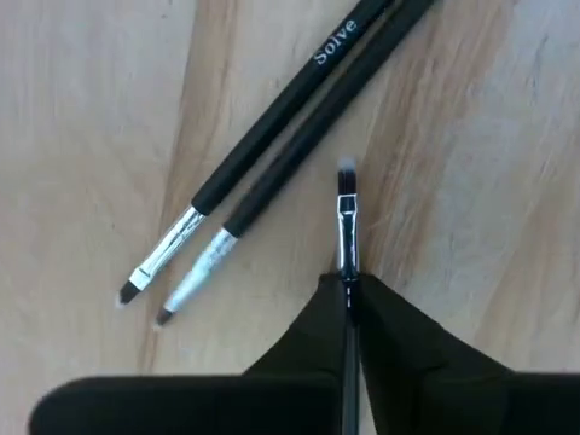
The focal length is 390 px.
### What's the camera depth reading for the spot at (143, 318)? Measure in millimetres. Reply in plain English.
Maybe 117 mm.

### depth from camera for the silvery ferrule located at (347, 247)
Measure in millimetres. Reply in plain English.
Close to 104 mm.

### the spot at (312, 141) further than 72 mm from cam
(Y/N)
Y

